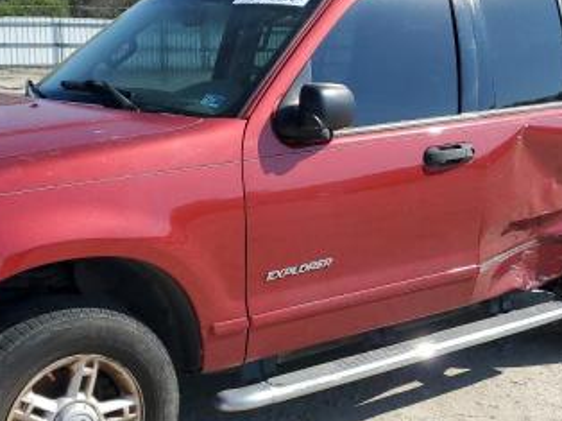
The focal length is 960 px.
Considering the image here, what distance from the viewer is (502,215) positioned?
441 cm

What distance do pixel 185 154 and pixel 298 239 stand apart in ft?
1.91

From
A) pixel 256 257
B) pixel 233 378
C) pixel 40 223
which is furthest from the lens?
pixel 233 378

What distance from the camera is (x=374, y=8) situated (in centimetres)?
402

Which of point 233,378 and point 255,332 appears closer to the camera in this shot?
point 255,332

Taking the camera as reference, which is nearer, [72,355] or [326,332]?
[72,355]

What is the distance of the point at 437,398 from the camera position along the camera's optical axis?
4624 mm

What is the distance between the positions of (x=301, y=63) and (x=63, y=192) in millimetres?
1132

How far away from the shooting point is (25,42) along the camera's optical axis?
4461 cm

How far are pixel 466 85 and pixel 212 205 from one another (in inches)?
58.0

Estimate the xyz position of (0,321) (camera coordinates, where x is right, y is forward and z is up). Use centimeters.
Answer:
(-92, 307, -36)

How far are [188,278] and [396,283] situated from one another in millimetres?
1051

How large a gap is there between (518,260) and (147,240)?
6.91 ft

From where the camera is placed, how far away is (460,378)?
490 cm

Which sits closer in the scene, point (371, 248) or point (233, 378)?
point (371, 248)

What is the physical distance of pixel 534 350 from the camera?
5.37m

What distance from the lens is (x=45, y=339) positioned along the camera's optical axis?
9.96ft

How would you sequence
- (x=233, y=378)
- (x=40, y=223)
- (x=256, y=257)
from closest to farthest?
(x=40, y=223) → (x=256, y=257) → (x=233, y=378)

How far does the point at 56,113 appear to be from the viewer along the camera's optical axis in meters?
3.74

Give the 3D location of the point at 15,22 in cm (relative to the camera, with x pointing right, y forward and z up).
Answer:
(-1229, 4394, 869)

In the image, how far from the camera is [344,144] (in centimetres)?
375

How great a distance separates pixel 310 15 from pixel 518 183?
4.32 feet

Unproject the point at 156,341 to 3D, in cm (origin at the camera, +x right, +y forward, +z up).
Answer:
(-44, 335, -46)
